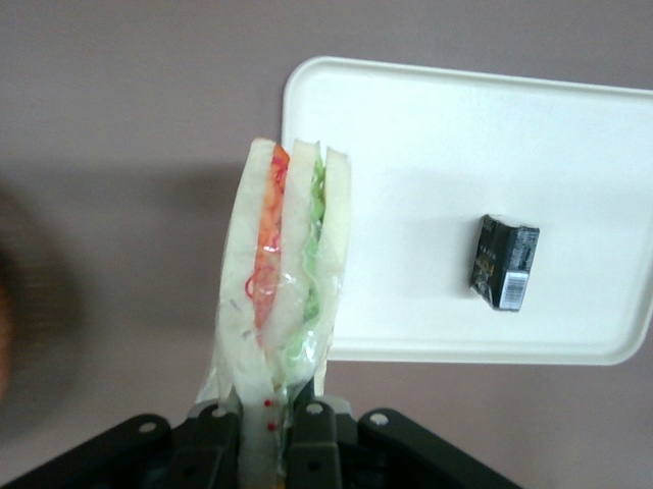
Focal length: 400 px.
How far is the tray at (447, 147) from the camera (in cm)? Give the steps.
True size ≈ 27.7 cm
Opposite edges: (464, 362), (469, 72)
Apparent size = √((469 - 464)² + (362 - 72)²) = 290 px
Depth = focal length × true size / apparent size = 400 × 27.7 / 290 = 38.2 cm
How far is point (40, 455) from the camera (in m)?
0.398
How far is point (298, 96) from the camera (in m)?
0.326
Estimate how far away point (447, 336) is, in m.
0.399
